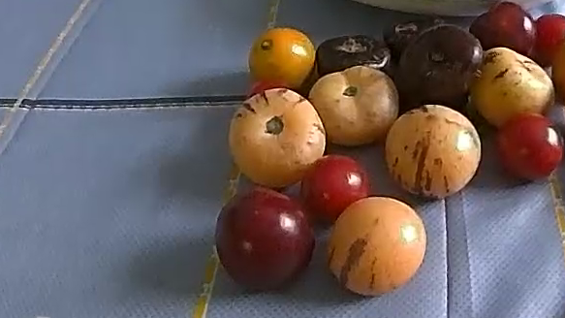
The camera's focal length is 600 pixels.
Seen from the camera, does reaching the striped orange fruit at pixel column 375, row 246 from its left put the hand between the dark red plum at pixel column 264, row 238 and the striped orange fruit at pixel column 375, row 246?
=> Yes.
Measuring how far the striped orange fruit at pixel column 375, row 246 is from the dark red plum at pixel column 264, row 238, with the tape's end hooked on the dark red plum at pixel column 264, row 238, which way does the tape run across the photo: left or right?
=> Right.
